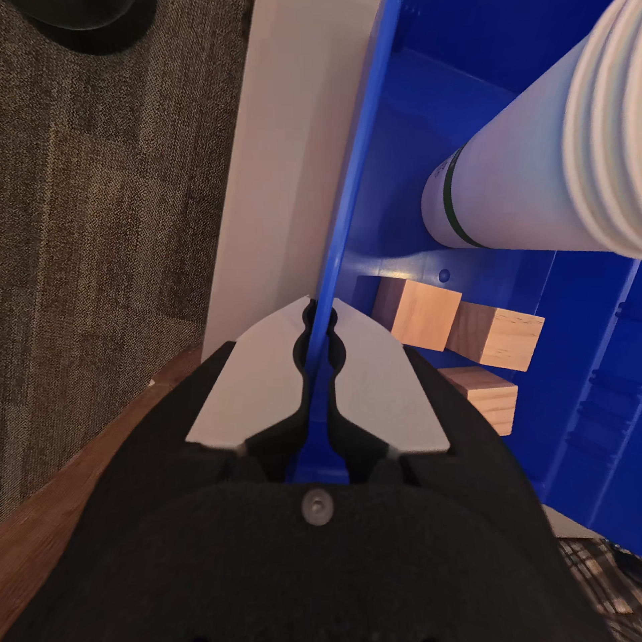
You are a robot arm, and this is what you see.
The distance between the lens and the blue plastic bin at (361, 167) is 9 centimetres.
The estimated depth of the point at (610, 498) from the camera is 17 centimetres.
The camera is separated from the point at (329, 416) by 8 centimetres.
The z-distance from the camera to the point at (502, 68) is 17 centimetres.
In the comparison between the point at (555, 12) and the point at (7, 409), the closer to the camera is the point at (555, 12).
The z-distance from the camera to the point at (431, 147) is 18 centimetres.
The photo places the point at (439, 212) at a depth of 17 centimetres.
